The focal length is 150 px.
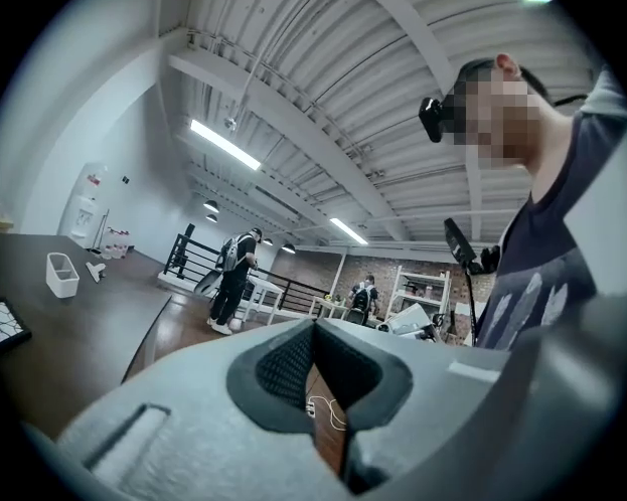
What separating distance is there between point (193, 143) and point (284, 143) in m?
2.00

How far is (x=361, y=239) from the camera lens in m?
3.31

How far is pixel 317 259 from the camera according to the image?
18.212 feet

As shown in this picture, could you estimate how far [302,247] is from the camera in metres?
5.82

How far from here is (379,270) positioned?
3.91 meters

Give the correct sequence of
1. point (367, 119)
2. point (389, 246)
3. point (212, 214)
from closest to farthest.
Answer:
point (367, 119), point (389, 246), point (212, 214)

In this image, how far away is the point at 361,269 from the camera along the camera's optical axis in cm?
432.8

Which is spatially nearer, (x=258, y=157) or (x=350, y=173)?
(x=350, y=173)

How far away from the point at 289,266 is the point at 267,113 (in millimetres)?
4467

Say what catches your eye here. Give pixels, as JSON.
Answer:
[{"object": "container", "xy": [63, 276]}]

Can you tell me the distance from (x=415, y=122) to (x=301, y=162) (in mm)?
1895

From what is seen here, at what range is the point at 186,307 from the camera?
1884 millimetres

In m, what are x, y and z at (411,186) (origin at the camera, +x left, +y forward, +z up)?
(-1.541, 2.046, 1.005)

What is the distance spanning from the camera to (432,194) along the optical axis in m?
1.97

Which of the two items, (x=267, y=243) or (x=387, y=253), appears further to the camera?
(x=267, y=243)

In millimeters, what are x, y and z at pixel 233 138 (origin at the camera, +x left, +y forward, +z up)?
(1498, 2266, 2091)

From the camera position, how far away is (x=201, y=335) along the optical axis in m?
1.47

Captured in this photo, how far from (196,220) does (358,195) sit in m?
5.18
